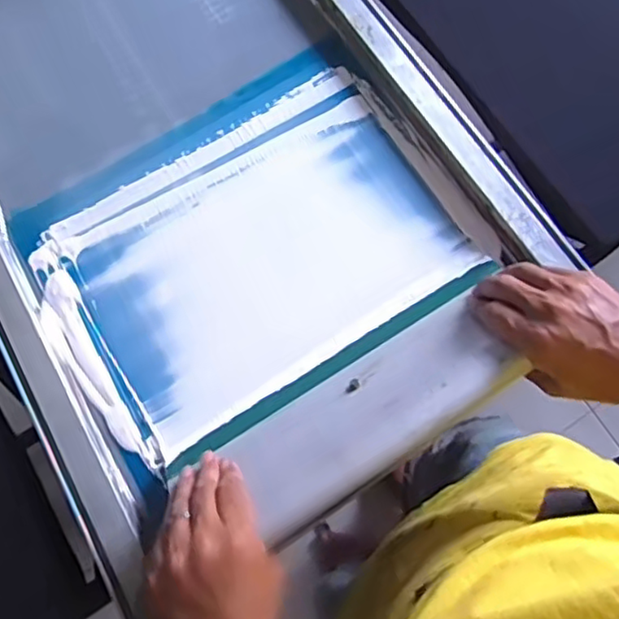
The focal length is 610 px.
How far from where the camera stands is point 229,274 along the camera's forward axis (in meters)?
0.577

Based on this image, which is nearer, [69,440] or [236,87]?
[69,440]

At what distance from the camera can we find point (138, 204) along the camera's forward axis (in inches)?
22.65

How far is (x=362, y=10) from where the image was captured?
576 millimetres

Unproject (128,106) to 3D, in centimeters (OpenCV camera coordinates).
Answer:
(-18.5, -20.7, 58.9)

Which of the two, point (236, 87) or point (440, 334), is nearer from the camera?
point (440, 334)

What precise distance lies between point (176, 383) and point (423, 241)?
25.7 centimetres

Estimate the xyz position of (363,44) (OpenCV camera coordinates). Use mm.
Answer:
(54, -268, 576)

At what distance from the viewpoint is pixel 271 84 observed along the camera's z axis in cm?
59.5

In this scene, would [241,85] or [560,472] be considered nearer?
[560,472]

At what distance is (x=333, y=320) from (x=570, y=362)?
8.13 inches

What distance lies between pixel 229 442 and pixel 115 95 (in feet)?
1.161

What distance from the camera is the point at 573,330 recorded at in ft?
1.422

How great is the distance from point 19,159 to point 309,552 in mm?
970

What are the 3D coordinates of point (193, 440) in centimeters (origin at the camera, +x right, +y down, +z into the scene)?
(-9.8, 10.2, 54.5)

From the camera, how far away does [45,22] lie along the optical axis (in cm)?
58.8

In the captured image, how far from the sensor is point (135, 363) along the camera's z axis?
1.828ft

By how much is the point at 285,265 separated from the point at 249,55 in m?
0.228

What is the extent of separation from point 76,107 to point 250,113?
0.587 ft

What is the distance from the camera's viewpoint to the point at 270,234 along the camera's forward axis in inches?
22.95

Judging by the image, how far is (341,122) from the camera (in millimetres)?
590
